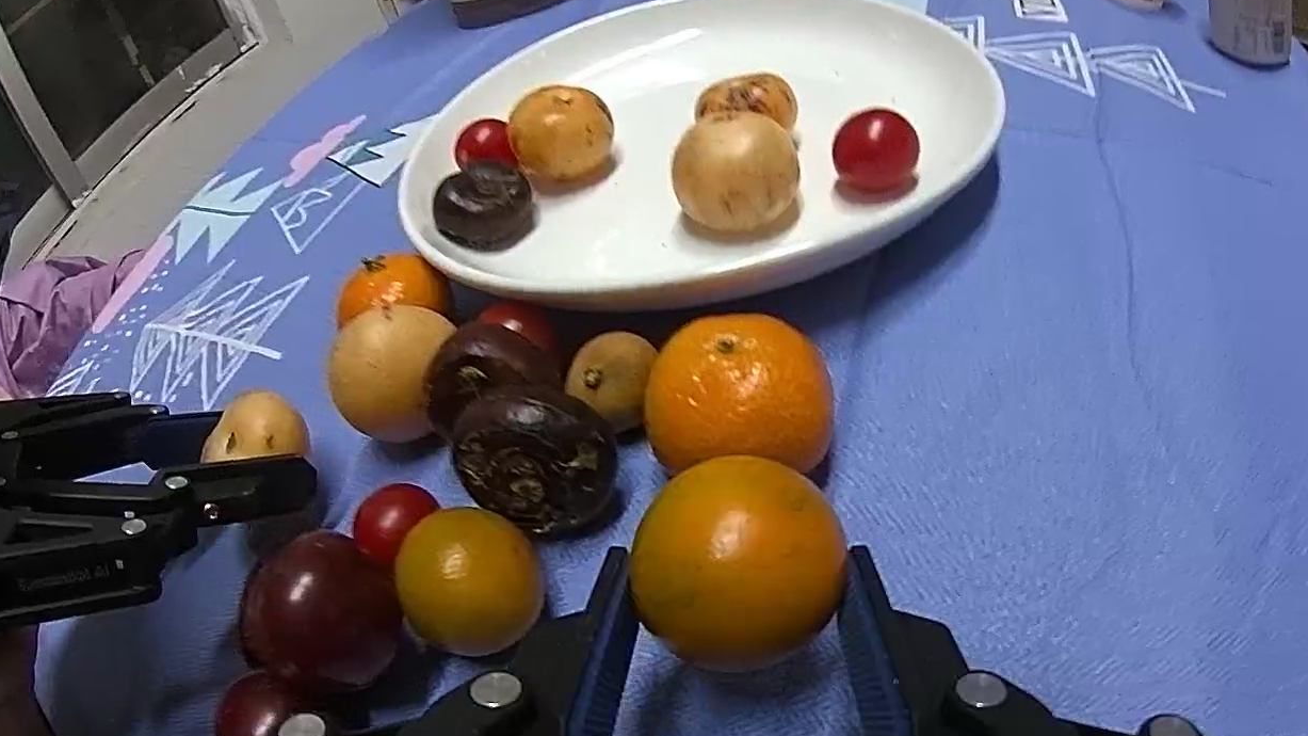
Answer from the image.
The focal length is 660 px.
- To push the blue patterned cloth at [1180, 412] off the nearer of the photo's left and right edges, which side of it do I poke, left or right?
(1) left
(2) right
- 1
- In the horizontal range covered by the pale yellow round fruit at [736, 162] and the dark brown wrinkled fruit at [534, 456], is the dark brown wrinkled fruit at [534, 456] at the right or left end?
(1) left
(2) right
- 1
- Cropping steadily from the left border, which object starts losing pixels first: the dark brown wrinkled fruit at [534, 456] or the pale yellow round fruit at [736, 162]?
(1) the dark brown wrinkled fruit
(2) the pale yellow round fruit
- 1
